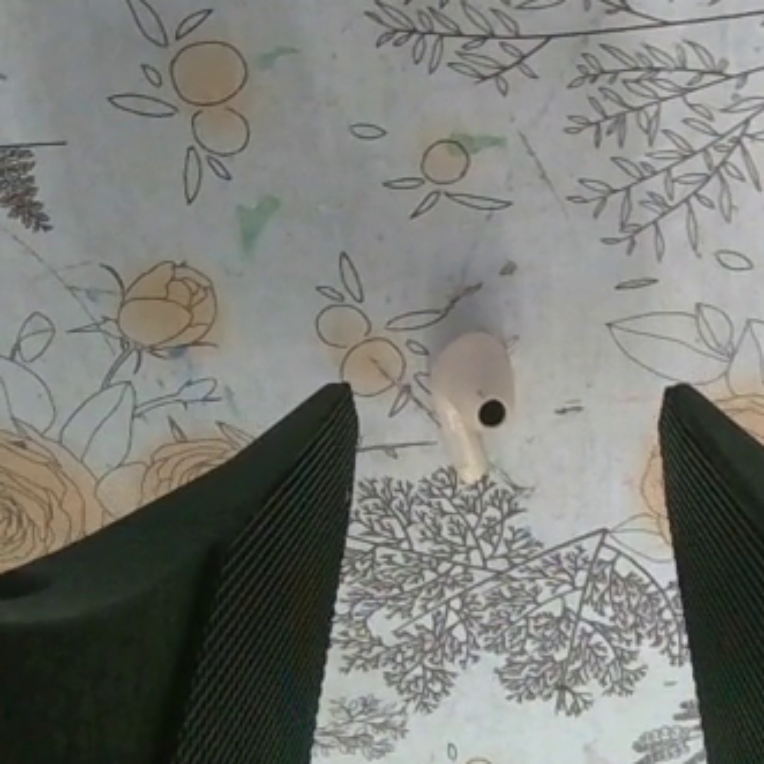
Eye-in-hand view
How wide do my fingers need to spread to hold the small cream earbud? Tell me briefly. Roughly 1.5 cm.
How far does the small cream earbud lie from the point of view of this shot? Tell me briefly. Somewhere near 18.7 cm.
